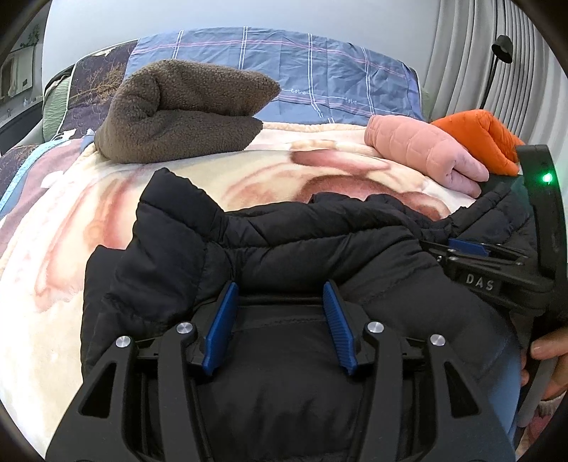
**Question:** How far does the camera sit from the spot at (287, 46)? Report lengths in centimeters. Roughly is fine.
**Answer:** 74 cm.

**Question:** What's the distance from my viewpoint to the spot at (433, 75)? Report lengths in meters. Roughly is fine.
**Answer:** 0.97 m.

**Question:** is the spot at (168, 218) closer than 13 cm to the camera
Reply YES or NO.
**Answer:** YES.

